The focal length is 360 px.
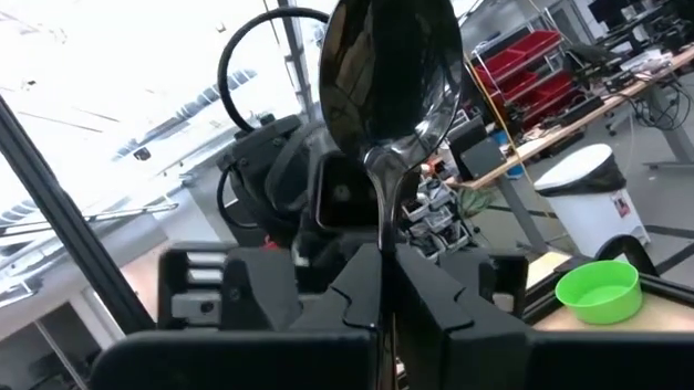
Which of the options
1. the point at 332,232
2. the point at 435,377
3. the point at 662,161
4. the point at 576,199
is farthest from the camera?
the point at 662,161

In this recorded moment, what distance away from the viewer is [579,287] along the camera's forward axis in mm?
602

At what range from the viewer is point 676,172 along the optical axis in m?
2.524

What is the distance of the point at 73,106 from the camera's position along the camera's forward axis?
328.8 centimetres

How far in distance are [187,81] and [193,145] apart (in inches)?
35.16

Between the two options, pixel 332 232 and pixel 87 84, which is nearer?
pixel 332 232

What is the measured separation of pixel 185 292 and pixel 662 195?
312.0cm

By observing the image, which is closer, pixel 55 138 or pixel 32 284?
pixel 55 138

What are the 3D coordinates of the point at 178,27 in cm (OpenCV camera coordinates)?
(-155.8, -155.7, 330.2)

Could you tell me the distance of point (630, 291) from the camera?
51.7cm

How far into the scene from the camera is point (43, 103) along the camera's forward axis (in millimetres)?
3061

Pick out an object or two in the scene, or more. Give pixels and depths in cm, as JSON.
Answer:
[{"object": "shiny spoon", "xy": [387, 67], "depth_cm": 9.6}]

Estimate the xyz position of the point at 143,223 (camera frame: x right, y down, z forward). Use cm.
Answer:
(-262.1, 37.1, 458.6)

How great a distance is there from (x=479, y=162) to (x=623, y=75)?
1080 mm

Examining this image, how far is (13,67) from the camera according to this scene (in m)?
2.682

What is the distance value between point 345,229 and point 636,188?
3252mm

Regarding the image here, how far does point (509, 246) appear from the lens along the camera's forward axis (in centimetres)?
287.4

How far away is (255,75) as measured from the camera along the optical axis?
13.698ft
